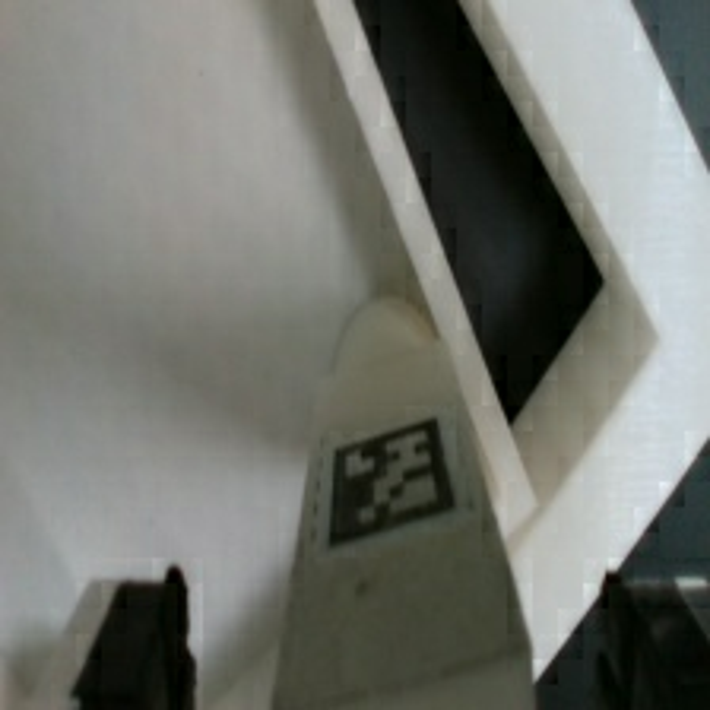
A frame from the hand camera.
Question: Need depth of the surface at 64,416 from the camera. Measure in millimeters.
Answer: Approximately 126 millimeters.

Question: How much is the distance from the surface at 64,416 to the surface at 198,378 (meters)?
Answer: Straight line: 0.032 meters.

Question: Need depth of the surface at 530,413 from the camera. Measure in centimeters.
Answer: I'd say 13.8 centimeters.

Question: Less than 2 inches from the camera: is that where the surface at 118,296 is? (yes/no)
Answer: no

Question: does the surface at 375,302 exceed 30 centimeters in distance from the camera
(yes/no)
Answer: no

